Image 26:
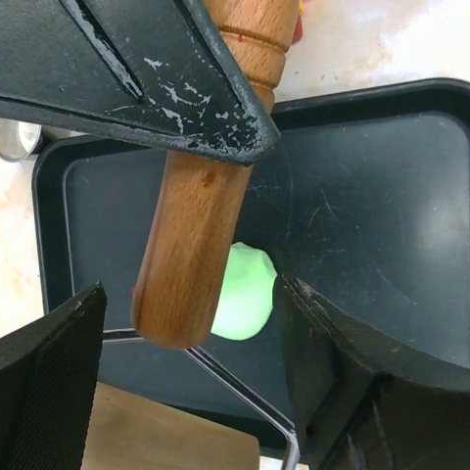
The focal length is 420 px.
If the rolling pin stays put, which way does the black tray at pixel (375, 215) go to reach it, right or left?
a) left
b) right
a
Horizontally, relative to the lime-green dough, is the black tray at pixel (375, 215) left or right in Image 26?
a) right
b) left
a
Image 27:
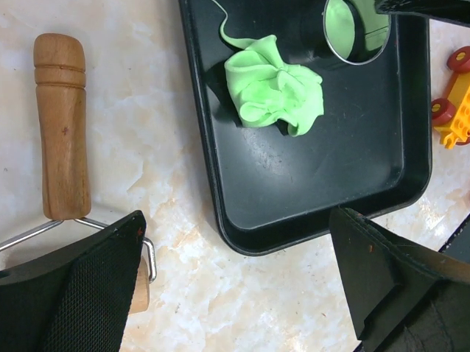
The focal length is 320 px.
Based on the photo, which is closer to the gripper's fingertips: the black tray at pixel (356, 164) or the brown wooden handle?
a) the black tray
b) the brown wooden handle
b
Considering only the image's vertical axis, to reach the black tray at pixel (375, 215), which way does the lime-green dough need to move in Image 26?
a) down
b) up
b
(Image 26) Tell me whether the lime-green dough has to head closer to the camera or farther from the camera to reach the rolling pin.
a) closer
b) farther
a
